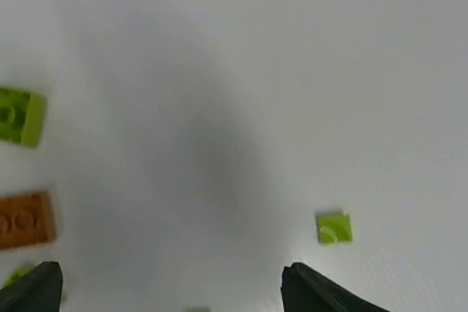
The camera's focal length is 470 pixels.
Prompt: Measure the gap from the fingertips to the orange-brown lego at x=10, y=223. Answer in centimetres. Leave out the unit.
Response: 16.3

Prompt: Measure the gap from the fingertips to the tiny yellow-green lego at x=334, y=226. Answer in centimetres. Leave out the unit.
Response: 14.0

